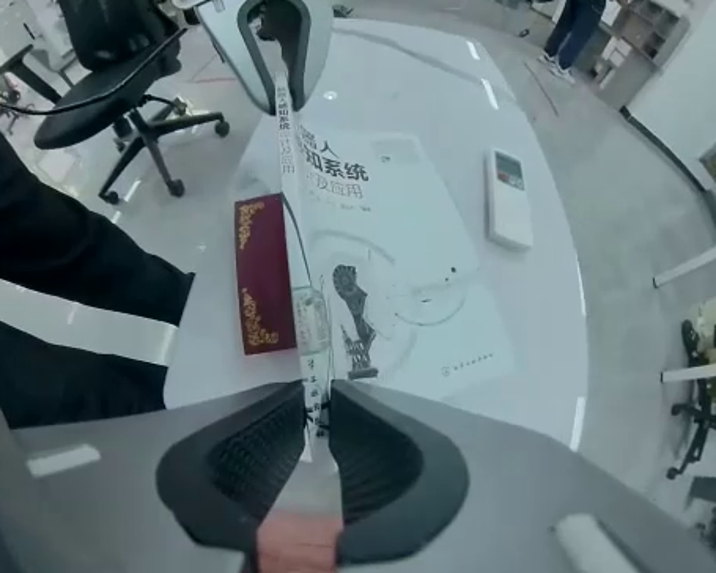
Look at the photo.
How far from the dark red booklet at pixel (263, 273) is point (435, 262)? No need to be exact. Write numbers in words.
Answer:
One hundred eighty millimetres.
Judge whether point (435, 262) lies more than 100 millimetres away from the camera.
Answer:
Yes.
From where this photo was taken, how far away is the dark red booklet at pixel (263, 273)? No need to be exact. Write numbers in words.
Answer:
Two hundred two millimetres.
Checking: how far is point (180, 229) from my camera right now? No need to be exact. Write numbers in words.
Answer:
Six hundred ninety millimetres.
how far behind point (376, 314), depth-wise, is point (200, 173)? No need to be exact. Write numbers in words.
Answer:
Five hundred twenty millimetres.
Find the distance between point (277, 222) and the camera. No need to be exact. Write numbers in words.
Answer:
Two hundred seventeen millimetres.
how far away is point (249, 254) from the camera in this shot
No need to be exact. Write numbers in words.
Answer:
Two hundred seven millimetres.
